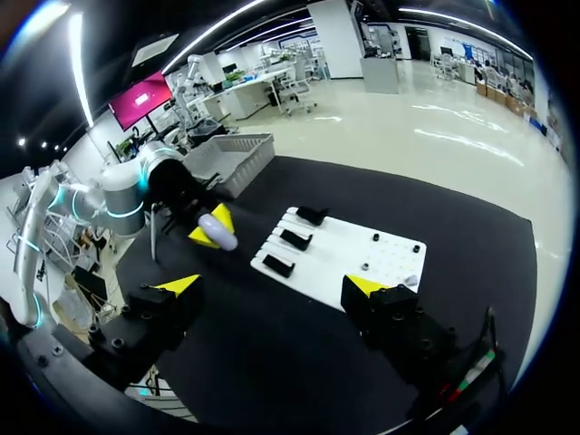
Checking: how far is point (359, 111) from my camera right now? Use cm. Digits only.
242.8
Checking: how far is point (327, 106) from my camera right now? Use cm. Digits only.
283.2
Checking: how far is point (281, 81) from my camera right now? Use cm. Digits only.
283.1
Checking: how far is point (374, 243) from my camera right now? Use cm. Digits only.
30.7
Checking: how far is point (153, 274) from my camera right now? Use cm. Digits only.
42.1
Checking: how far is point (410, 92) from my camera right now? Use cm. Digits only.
256.1
